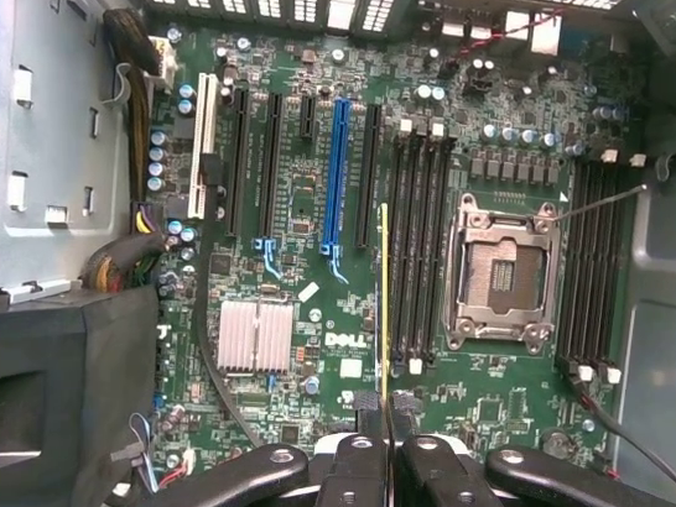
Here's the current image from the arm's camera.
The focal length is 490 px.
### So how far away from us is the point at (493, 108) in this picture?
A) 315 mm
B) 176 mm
A) 315 mm

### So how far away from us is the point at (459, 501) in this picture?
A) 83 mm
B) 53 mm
A) 83 mm

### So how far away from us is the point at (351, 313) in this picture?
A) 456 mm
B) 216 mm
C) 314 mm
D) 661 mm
C) 314 mm

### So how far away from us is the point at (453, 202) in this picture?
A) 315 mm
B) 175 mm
A) 315 mm

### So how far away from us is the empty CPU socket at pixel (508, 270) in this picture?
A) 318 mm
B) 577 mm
A) 318 mm

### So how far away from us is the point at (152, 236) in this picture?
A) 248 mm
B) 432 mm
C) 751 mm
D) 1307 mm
A) 248 mm

